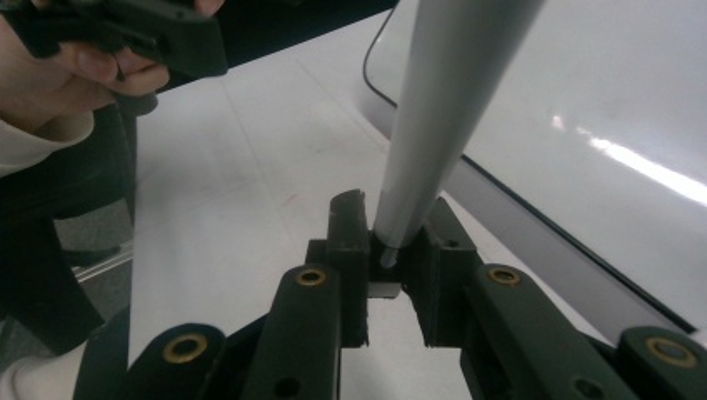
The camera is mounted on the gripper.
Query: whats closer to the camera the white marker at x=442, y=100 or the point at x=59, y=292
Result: the white marker at x=442, y=100
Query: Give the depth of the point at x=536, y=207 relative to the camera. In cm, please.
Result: 17.7 cm
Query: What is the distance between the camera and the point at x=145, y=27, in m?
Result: 0.135 m
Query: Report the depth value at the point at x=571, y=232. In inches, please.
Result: 6.4 in
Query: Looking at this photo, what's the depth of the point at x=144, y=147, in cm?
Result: 36.8 cm
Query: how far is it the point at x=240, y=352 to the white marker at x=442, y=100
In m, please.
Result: 0.053 m
